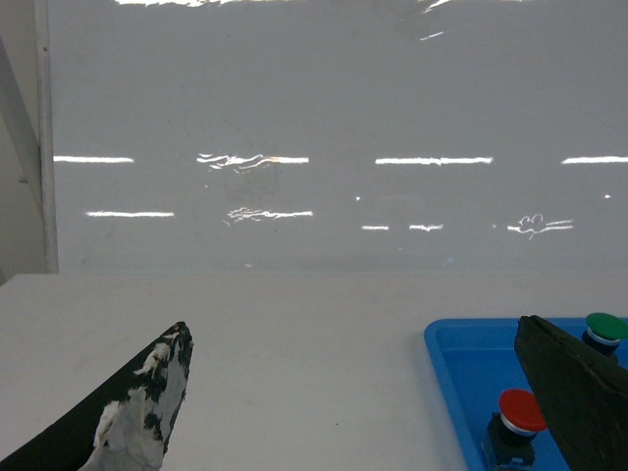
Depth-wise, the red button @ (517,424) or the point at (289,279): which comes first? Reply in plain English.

The closer one is the red button @ (517,424).

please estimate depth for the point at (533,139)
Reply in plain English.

Estimated at 0.623 metres.

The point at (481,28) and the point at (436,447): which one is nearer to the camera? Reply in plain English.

The point at (436,447) is closest.

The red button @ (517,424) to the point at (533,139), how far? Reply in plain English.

Around 0.476 metres.

